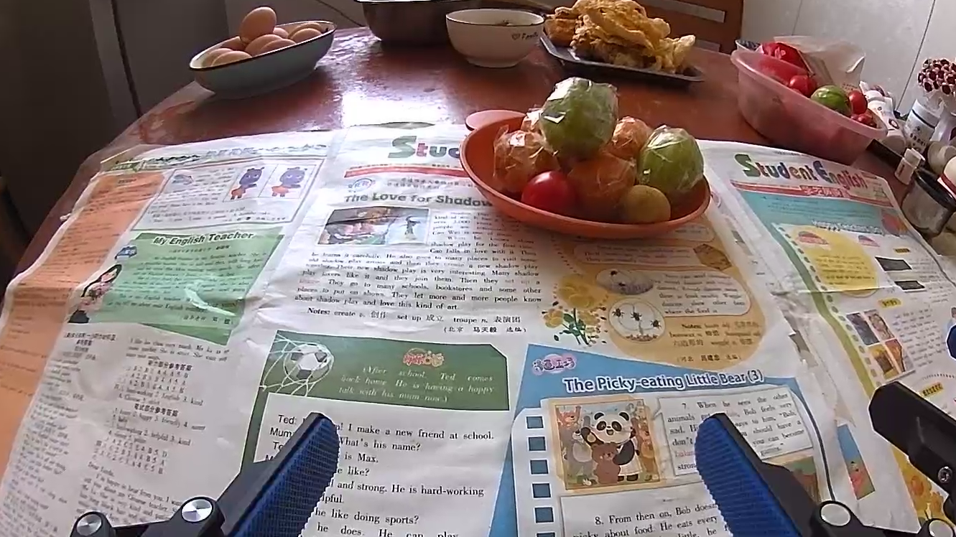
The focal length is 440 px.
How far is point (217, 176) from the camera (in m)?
0.269
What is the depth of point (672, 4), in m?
1.044
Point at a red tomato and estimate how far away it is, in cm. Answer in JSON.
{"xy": [549, 190], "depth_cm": 23.1}
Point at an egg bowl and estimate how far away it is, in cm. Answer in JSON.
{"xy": [261, 73], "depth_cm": 36.2}
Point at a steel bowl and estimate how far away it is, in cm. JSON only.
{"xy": [413, 11], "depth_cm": 45.7}
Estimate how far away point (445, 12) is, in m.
0.468
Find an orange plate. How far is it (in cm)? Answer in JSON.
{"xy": [480, 141], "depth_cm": 27.2}
